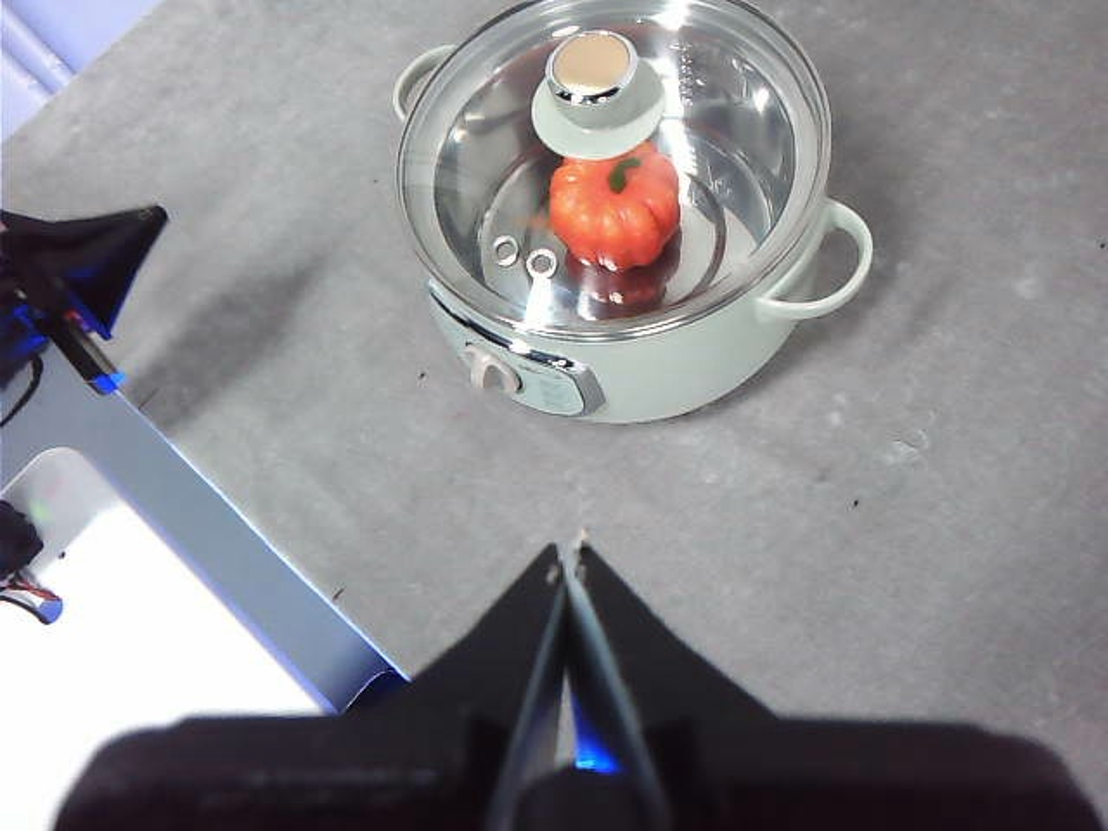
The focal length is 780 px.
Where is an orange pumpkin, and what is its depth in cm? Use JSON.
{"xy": [613, 208], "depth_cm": 45.8}
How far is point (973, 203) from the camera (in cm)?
53.8
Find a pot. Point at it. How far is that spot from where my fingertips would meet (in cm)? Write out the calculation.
Where the fingertips would meet: pixel (567, 563), depth ≈ 13.4 cm
Pot: pixel (695, 374), depth ≈ 43.9 cm
Ahead = object depth - fingertip depth = 43.9 - 13.4 = 30.5 cm
Right of the fingertips ≈ 7.2 cm
Down from the fingertips ≈ -4.7 cm
Straight-line distance = sqrt(ahead^2 + right^2 + down^2) = sqrt(30.5^2 + 7.2^2 + (-4.7)^2) = 31.7 cm
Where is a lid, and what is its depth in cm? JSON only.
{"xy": [606, 175], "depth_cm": 45.6}
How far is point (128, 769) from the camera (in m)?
0.052
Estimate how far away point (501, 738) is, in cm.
7.1
